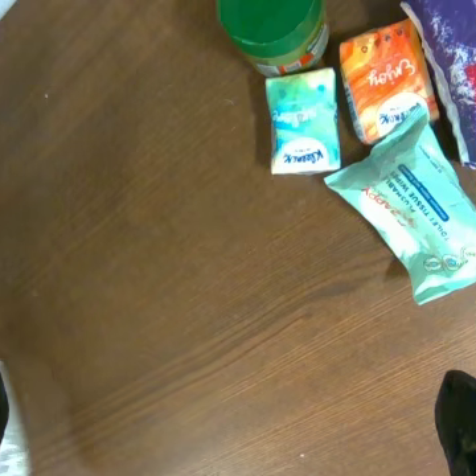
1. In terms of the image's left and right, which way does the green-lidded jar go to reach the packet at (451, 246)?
Right.
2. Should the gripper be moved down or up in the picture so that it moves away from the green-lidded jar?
Down.
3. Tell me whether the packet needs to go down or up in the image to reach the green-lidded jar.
Up.
